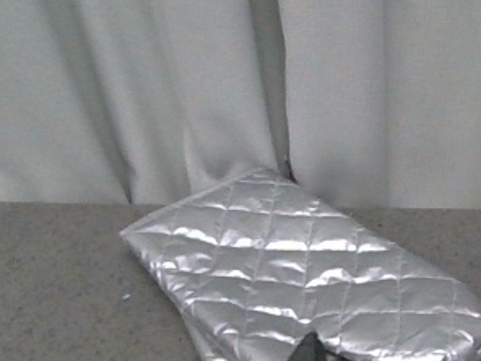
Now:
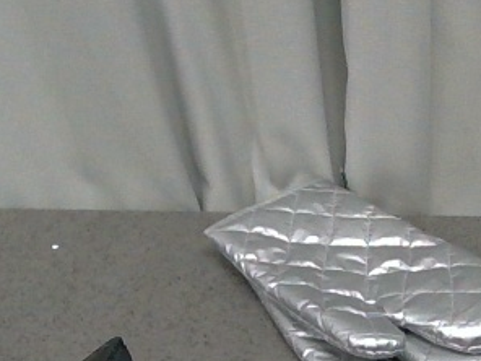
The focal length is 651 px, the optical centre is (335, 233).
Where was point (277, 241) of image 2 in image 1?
[202, 245]
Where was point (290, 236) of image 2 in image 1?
[218, 238]
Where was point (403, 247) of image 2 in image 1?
[349, 253]
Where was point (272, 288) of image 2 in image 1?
[188, 305]
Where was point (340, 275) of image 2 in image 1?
[272, 288]
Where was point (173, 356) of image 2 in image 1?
out of view
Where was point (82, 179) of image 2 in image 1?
out of view
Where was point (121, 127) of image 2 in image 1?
[28, 109]
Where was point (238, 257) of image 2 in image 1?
[154, 266]
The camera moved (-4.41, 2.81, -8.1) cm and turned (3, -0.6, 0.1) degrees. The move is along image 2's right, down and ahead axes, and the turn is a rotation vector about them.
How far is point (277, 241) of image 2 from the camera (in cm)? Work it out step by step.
Match in image 1: (202, 245)
Lens distortion: small
With the camera's turn undone = (202, 245) rotated by (-3, 0.6, -0.1) degrees = (209, 279)
Parallax in x = 209 - 277 = -68 px
Pixels from centre = 209 - 335 = -126 px
Depth = (focal length × move right - pixels from centre × move ahead) / parallax = (651 × (-4.41) - (-126) × (-8.1)) / (-68) = (-2870.91 - 1020.6) / (-68) = -3891.51 / (-68) = 57.2 cm
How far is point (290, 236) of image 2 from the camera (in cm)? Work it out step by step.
Match in image 1: (218, 238)
Lens distortion: small
With the camera's turn undone = (218, 238) rotated by (-3, 0.6, -0.1) degrees = (225, 272)
Parallax in x = 225 - 290 = -65 px
Pixels from centre = 225 - 335 = -110 px
Depth = (focal length × move right - pixels from centre × move ahead) / parallax = (651 × (-4.41) - (-110) × (-8.1)) / (-65) = (-2870.91 - 891) / (-65) = -3761.91 / (-65) = 57.9 cm
